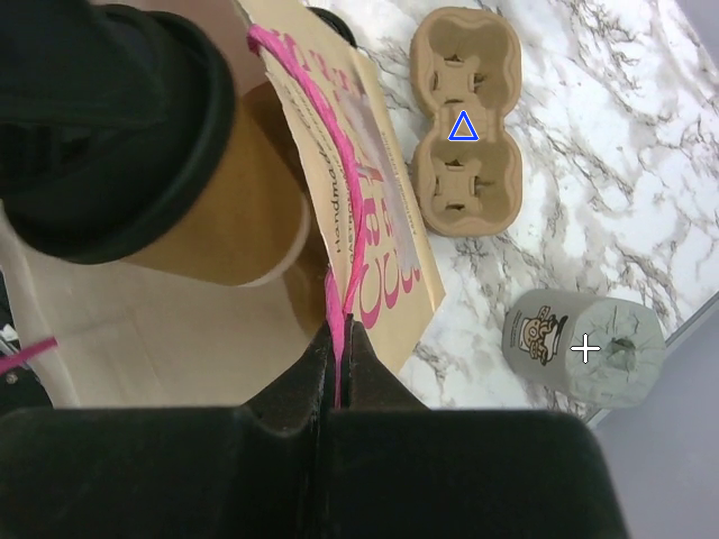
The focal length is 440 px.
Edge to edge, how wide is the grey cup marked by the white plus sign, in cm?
9.5
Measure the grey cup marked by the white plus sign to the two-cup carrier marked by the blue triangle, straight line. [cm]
23.1
